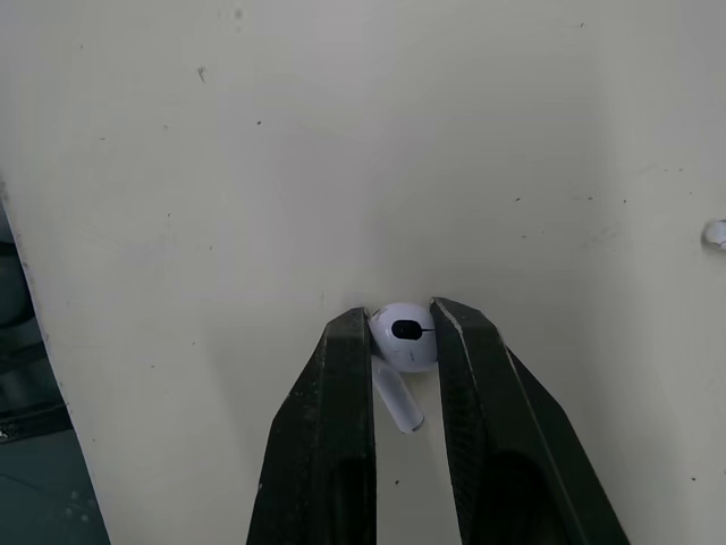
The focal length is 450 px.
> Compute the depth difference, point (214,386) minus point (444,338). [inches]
~0.9 inches
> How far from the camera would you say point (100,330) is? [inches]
~4.3 inches
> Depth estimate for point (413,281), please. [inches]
~4.0 inches
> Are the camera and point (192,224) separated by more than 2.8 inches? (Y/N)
Y
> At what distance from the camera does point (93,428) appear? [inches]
~4.4 inches
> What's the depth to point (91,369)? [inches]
~4.3 inches
